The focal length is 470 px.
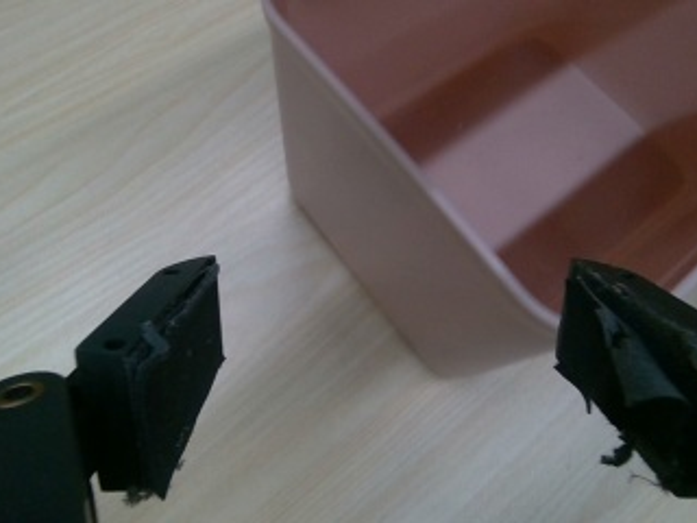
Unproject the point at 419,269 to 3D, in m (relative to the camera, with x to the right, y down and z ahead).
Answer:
(0.025, 0.003, 0.171)

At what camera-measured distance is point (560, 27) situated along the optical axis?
0.30 meters

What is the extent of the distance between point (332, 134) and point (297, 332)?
0.11m

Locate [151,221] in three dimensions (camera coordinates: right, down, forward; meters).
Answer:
(-0.106, -0.022, 0.253)

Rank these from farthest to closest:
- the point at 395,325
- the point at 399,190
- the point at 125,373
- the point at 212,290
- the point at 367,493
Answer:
the point at 395,325 > the point at 367,493 > the point at 399,190 > the point at 212,290 > the point at 125,373

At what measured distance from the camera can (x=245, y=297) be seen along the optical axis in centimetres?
24.2

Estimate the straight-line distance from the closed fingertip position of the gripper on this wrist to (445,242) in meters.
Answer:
0.03

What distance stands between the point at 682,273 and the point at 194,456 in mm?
203

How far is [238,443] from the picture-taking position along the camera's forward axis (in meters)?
0.22

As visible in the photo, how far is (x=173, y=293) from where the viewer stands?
8.2 centimetres

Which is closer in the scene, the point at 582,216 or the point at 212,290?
the point at 212,290

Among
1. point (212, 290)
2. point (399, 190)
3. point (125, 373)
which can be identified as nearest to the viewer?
point (125, 373)

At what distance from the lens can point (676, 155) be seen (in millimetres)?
285

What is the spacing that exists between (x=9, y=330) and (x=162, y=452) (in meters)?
0.21

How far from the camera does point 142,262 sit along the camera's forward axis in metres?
0.24

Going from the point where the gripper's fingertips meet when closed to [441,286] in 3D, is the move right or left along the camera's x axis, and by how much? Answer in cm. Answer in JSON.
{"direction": "right", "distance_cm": 2.1}

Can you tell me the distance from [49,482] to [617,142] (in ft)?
1.08

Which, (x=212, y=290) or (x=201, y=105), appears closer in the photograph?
(x=212, y=290)

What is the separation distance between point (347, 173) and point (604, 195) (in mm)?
184

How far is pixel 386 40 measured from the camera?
23.4 cm

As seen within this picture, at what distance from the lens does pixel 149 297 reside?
0.264 feet

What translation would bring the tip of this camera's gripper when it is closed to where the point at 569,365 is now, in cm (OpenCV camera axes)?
(3.3, 1.4, -2.0)

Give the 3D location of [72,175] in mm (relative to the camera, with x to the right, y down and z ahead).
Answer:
(-153, -48, 259)

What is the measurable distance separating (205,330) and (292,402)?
14.7 cm

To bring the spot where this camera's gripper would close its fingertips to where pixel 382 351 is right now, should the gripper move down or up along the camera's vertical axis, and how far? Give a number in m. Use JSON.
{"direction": "down", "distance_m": 0.039}

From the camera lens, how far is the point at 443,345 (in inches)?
7.73

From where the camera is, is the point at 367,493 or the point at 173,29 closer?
the point at 367,493
